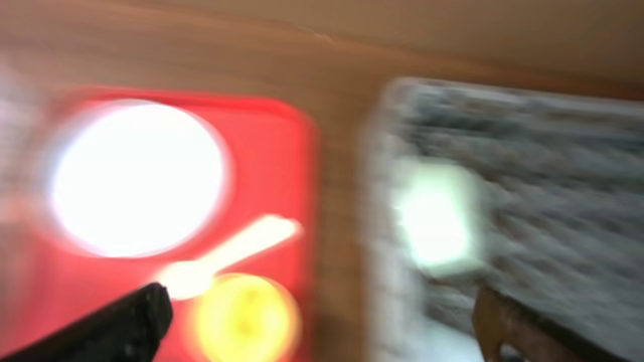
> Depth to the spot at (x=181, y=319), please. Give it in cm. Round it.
36 cm
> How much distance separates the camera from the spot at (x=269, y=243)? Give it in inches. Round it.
15 in
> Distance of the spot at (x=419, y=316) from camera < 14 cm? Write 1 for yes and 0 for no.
0
